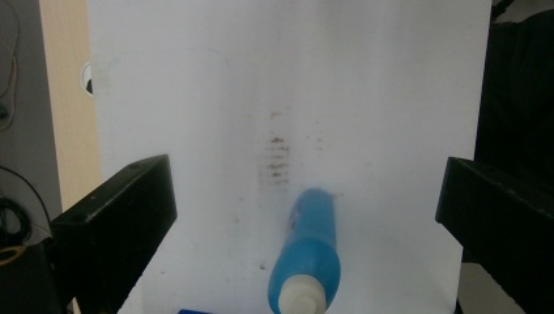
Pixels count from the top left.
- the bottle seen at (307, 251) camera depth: 216 millimeters.
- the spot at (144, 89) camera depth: 388 millimeters.
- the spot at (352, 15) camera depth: 332 millimeters.
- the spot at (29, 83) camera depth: 1174 millimeters.
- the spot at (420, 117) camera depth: 336 millimeters.
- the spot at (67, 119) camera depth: 426 millimeters.
